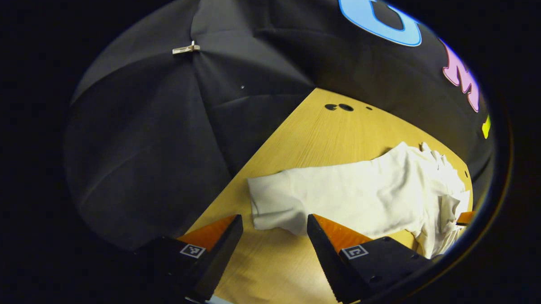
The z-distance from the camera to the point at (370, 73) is 340 mm.
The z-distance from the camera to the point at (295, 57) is 412 mm.
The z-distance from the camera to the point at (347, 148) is 279 mm.
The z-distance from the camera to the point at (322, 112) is 391 mm.
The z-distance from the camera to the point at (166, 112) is 343 mm.
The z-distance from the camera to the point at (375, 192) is 196 mm.
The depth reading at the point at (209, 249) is 71 mm.
